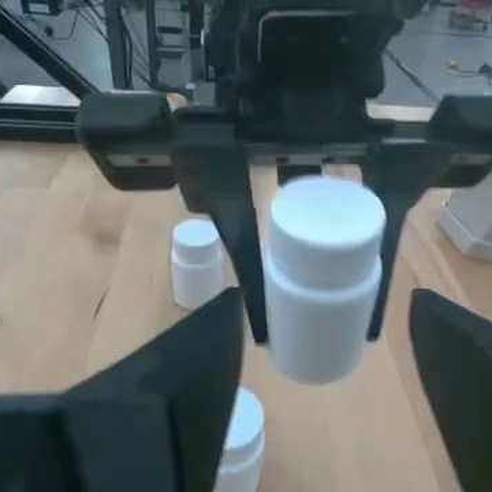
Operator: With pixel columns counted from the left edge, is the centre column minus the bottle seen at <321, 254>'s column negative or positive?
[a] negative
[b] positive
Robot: a
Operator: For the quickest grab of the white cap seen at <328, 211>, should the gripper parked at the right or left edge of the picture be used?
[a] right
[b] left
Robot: a
